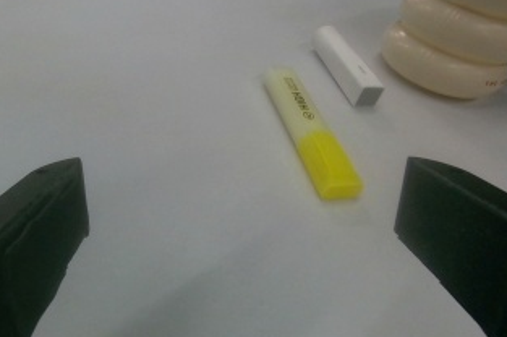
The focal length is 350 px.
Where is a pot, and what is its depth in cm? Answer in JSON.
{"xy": [468, 29], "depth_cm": 24.8}
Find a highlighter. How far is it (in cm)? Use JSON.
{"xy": [311, 132], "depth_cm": 21.1}
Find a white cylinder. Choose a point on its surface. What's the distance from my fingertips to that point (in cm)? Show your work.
Where the fingertips would meet: at (237, 174), depth: about 11.4 cm
White cylinder: at (349, 63), depth: about 26.9 cm
Ahead = object depth - fingertip depth = 26.9 - 11.4 = 15.5 cm
Right of the fingertips: about 9.9 cm
Down from the fingertips: about -7.4 cm
Distance = sqrt(ahead^2 + right^2 + down^2) = sqrt(15.5^2 + 9.9^2 + (-7.4)^2) = 19.8 cm
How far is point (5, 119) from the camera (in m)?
0.206
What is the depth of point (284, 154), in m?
0.214
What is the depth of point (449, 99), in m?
0.289
